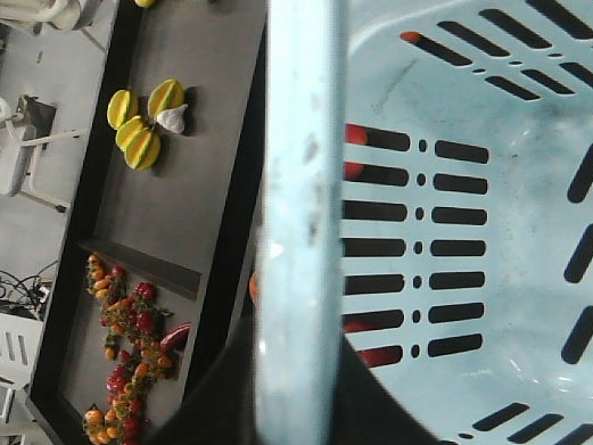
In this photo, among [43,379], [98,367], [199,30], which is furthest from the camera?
[43,379]

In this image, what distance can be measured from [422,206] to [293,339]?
0.209 meters

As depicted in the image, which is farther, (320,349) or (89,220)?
(89,220)

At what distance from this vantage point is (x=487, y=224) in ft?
1.004

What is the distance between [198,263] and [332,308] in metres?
0.987

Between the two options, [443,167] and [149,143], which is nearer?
[443,167]

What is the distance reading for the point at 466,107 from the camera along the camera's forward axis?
277 mm

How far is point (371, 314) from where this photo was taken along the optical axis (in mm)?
262

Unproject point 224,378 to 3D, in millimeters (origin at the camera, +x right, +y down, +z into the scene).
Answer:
(-12, 25, 91)

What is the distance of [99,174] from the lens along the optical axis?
56.63 inches

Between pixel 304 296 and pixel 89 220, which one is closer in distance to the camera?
pixel 304 296

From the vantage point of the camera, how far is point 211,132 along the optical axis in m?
1.094

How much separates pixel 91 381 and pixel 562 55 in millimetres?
1284

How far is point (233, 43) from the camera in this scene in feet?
3.568

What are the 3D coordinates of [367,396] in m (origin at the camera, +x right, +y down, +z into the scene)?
(0.011, 0.026, 0.085)

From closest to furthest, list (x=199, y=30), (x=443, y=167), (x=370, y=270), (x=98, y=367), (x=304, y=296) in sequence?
1. (x=304, y=296)
2. (x=370, y=270)
3. (x=443, y=167)
4. (x=199, y=30)
5. (x=98, y=367)

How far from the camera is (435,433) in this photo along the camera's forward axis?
0.258 meters

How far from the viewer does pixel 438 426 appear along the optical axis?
263 millimetres

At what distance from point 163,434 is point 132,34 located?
1.517 m

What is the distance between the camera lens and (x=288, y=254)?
0.081 meters

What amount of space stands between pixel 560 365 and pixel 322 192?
0.262m

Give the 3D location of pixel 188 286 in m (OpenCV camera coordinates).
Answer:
(-0.195, 0.115, 1.016)

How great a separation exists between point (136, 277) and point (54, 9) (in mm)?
1922
